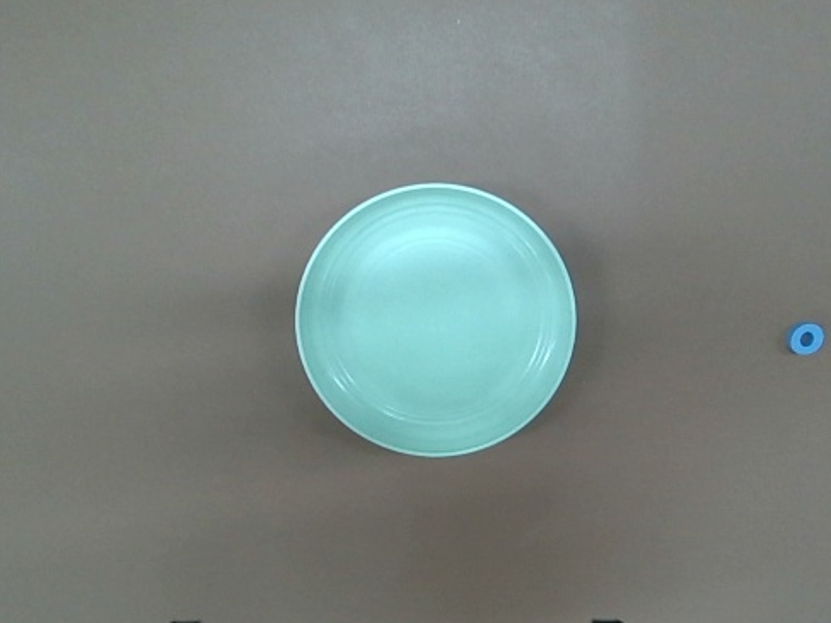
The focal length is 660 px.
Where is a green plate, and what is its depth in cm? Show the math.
Position in the image: (437, 306)
Edges: (296, 320), (574, 320)
Span in pixels = 574 - 296 = 278 px
Real span ≈ 19.8 cm
Depth = focal length · real span / span in pixels = 660 · 19.8 / 278 = 47.0 cm
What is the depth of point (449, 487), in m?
0.54
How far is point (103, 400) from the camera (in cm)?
50.9
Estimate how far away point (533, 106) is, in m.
0.45
